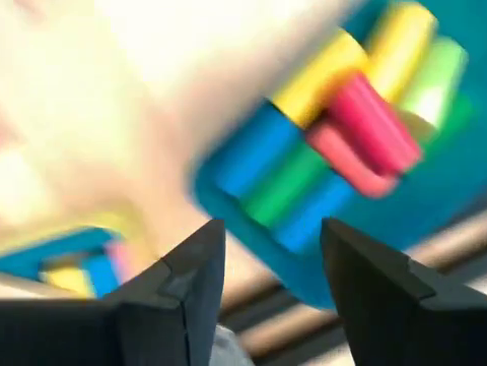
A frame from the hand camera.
Prompt: Would a robot be mistaken if it reported that the blue block at (259, 143) appears left of the yellow cylinder at (399, 41) in the camera image?
Response: no

Prompt: After the yellow cylinder at (399, 41) and the blue block at (259, 143) trade places, the blue block at (259, 143) ends up on which side of where it started in the image, right or left?
Response: right

Prompt: If this photo were rotated 180 degrees, which would then sit nearer the top edge, the yellow cylinder at (399, 41) or the blue block at (259, 143)?
Response: the blue block

